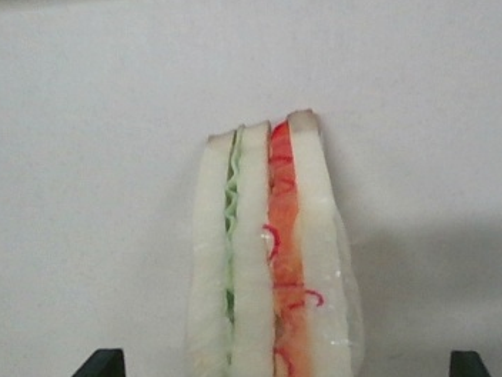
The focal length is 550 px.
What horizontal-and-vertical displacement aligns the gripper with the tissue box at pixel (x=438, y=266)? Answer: I can't spot any tissue box.
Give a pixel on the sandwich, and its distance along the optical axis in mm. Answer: (x=274, y=319), 161 mm
